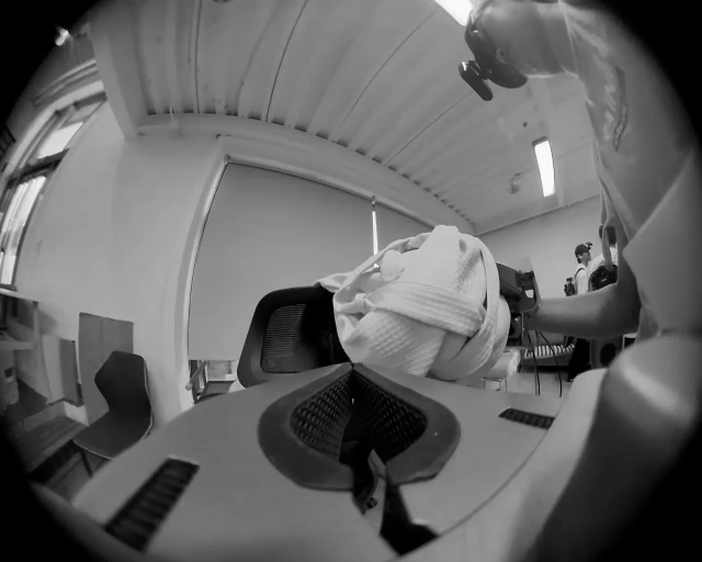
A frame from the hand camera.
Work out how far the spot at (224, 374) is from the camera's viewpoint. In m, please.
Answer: 1.05 m
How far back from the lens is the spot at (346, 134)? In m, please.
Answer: 1.41 m
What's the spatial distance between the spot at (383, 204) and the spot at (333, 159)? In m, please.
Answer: 0.90 m
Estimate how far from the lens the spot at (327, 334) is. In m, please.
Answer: 0.29 m
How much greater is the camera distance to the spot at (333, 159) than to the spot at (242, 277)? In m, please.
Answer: 0.33 m
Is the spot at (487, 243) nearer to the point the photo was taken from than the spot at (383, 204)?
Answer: no
